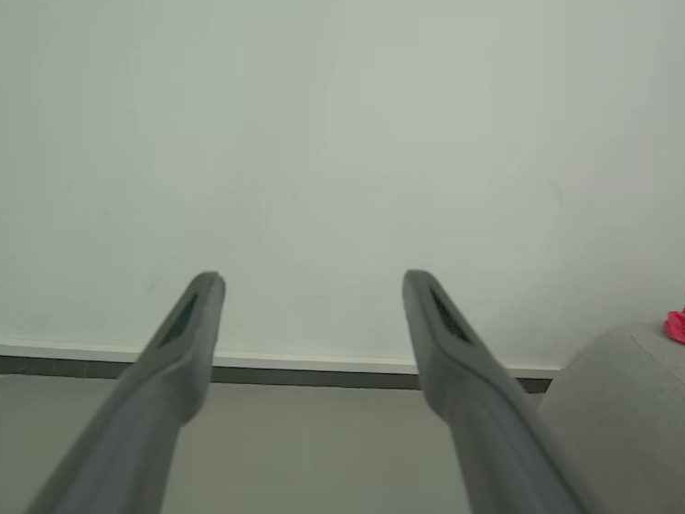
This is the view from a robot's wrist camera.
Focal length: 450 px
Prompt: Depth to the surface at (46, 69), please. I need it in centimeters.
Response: 51.9

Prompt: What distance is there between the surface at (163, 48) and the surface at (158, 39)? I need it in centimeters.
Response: 1.1

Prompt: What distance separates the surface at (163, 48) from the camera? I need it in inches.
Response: 21.2

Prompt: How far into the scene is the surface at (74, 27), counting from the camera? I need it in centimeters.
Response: 50.7

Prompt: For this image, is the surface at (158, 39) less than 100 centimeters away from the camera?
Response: Yes.

